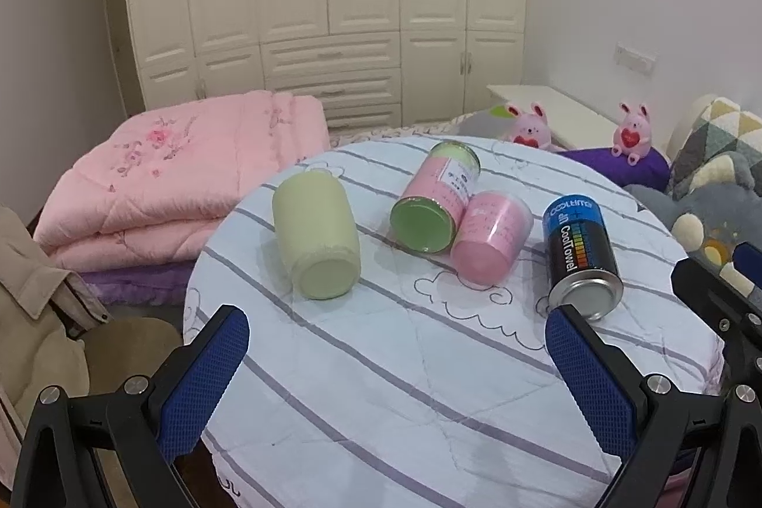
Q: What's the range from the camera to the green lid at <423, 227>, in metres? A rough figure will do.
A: About 0.34m.
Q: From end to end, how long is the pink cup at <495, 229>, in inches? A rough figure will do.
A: About 3in.
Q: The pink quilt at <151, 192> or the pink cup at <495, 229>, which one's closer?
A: The pink cup.
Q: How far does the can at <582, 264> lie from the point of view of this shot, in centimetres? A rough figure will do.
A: About 25cm.
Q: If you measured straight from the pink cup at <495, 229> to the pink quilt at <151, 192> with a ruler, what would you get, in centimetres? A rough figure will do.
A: About 85cm.
